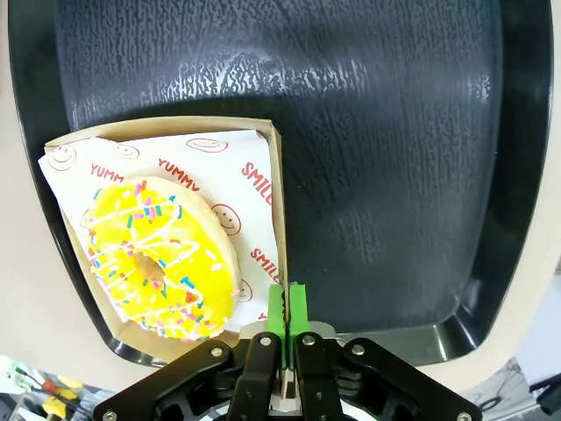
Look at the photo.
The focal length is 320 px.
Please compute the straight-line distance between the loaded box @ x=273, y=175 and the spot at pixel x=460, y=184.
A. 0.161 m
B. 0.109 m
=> B
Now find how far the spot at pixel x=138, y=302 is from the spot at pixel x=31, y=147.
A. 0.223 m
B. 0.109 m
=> B
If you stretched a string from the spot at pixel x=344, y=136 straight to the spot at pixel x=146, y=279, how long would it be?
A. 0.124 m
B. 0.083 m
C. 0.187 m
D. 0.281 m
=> A
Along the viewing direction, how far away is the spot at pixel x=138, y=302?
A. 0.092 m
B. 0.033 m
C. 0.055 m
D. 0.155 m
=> D
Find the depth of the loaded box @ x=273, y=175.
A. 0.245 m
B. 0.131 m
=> B
